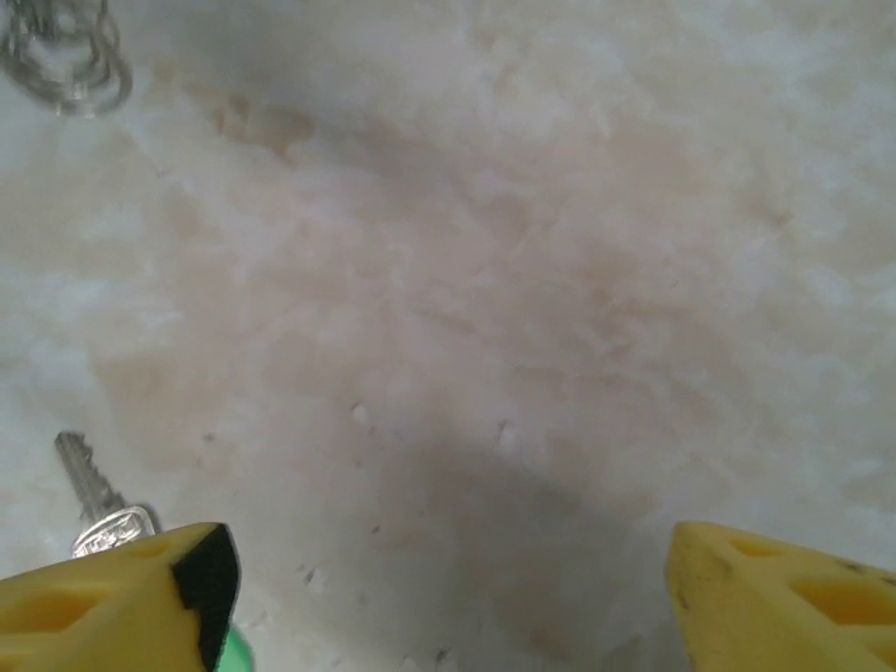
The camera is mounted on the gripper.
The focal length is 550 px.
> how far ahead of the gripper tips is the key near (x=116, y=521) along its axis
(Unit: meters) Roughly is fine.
0.06 m
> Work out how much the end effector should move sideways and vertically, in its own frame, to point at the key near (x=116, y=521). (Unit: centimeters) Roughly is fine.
Left by 10 cm, down by 5 cm
